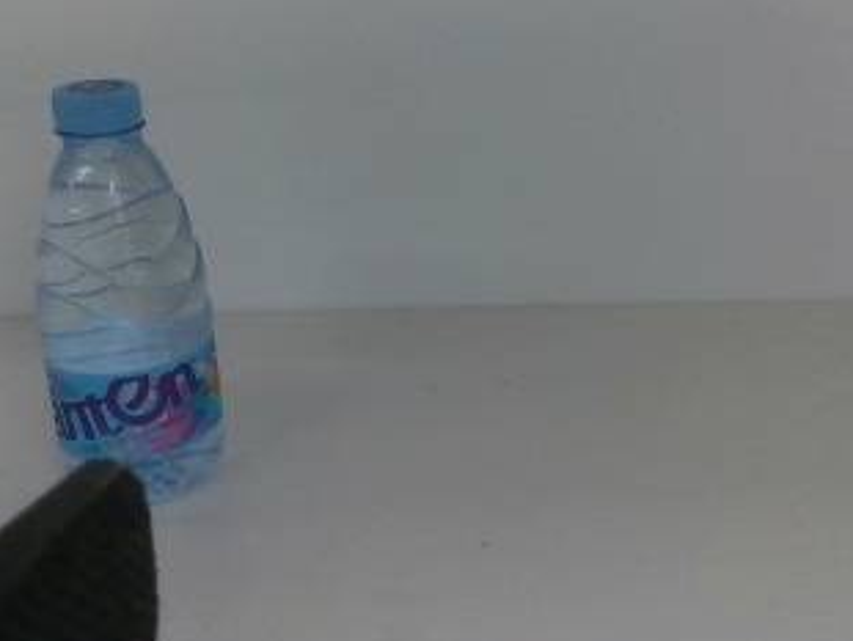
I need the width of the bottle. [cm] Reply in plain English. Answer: The breadth of the bottle is about 6.3 cm.
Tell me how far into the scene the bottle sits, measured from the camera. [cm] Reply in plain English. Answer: The camera is separated from the bottle by 46.7 cm.
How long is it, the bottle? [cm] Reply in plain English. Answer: The longest side of the bottle is approximately 16.4 cm.
